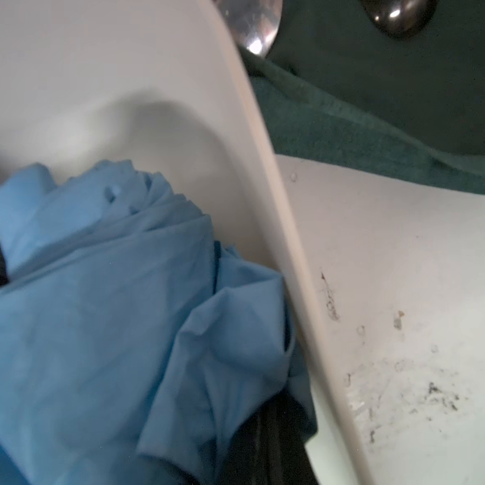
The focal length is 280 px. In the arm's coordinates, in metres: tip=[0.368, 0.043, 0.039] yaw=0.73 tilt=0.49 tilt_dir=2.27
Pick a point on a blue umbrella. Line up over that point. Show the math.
Blue umbrella: at (106, 307)
Going straight down, the gripper lands at: (264, 363)
Gap right in the picture: about -0.037 m
Gap up in the picture: about 0.036 m
Picture right, in the arm's axes = (cos(yaw), sin(yaw)) = (cos(0.73), sin(0.73)) = (0.745, 0.667)
Picture up, in the arm's axes = (-sin(yaw), cos(yaw)) = (-0.667, 0.745)
Move = gap right * picture right + gap up * picture up = -0.037 * (0.745, 0.667) + 0.036 * (-0.667, 0.745) = (-0.052, 0.002) m
New position = tip + move = (0.368, 0.043) + (-0.052, 0.002) = (0.316, 0.045) m
Length of the move = sqrt((-0.052)^2 + 0.002^2) = 0.052 m
Lined up before the move (within 0.02 m)? 0.052 >= 0.02, so no
